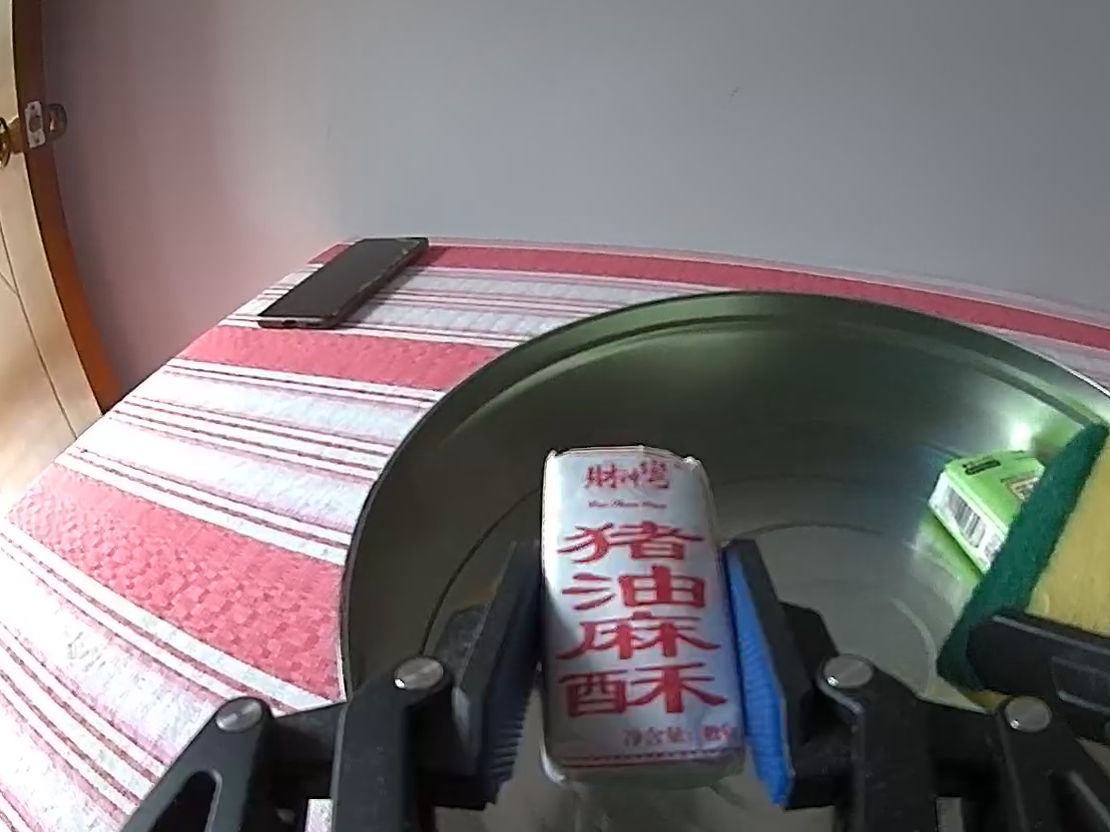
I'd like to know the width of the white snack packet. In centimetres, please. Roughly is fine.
3
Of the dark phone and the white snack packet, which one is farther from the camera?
dark phone
